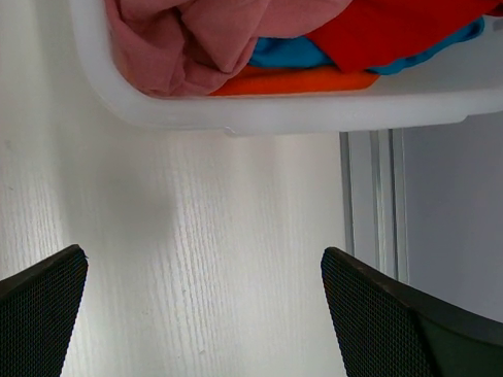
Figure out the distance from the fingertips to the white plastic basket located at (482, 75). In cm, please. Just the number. 21.8
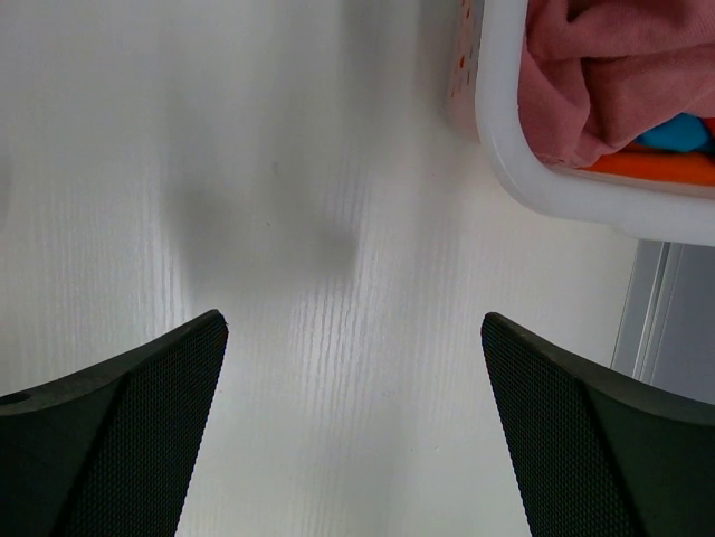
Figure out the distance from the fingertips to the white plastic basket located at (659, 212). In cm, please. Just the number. 11.5
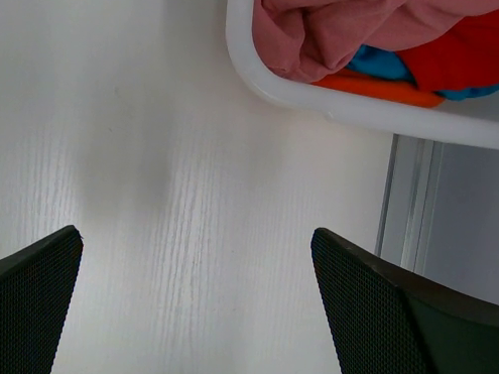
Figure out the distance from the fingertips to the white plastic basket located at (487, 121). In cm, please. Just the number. 20.9
